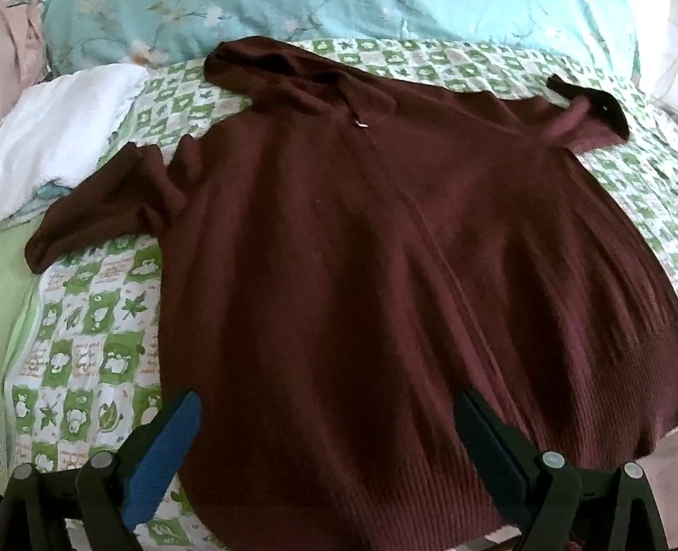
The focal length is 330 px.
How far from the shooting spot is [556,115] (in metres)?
0.357

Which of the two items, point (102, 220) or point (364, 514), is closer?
point (364, 514)

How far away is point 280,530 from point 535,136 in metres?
0.482

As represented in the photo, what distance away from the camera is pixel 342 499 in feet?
0.535

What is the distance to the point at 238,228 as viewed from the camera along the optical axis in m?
0.284

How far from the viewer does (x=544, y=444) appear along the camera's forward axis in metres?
0.173

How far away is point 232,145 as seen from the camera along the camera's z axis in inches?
13.94

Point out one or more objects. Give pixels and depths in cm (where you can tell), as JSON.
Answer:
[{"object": "white folded cloth", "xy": [54, 140]}, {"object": "maroon hooded cardigan", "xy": [387, 262], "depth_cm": 25.2}]

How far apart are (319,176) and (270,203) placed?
5.8 centimetres

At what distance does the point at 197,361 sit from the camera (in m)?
0.218

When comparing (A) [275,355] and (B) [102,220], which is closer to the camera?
(A) [275,355]

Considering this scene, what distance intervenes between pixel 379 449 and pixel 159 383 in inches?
6.50

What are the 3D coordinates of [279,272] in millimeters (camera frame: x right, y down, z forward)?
(-47, -3, 255)

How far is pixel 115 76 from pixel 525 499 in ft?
2.272

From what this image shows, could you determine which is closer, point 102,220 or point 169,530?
point 169,530

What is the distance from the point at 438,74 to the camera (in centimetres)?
46.3

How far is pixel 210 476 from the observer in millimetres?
172

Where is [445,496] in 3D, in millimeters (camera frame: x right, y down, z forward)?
(67, 132, 157)
